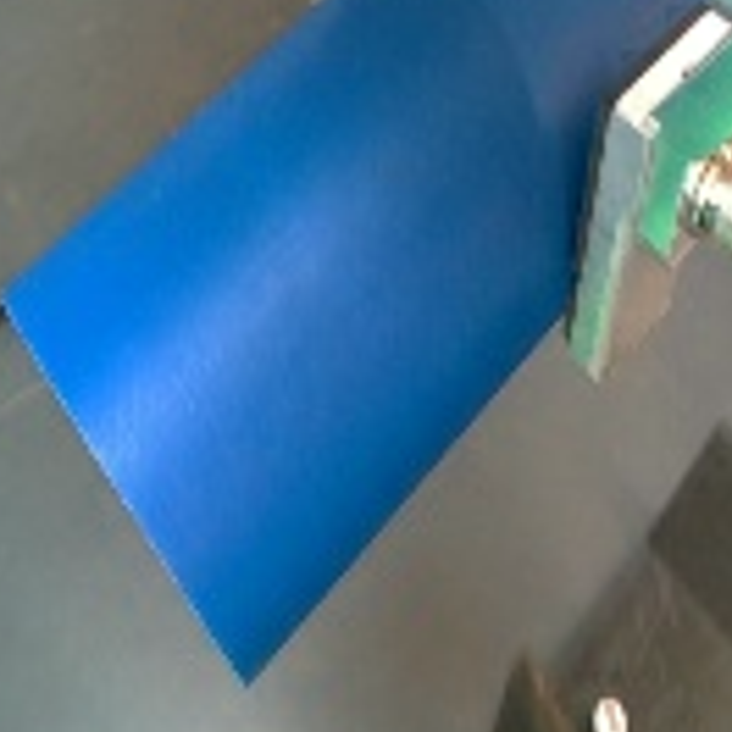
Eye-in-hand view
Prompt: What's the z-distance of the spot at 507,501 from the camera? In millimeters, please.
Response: Its depth is about 302 mm.

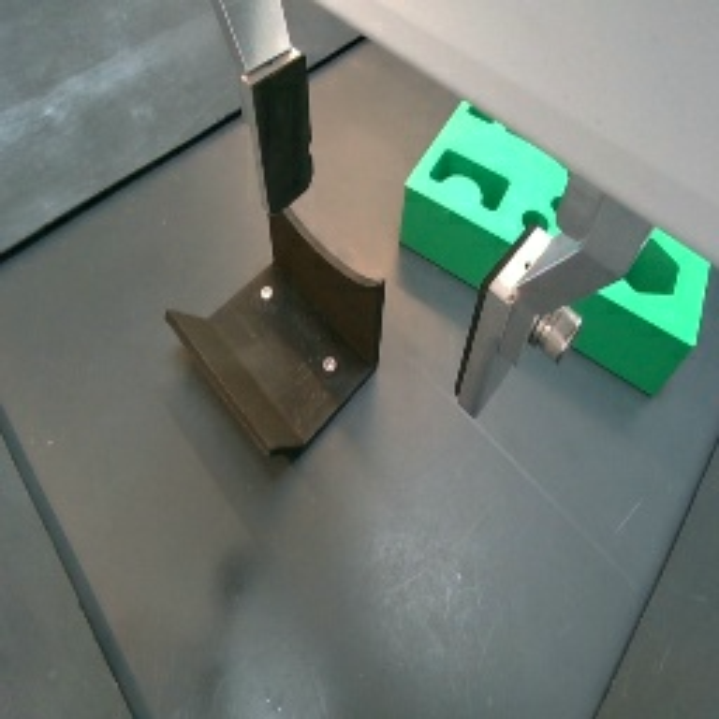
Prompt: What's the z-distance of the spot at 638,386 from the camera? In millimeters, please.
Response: Its depth is about 338 mm.

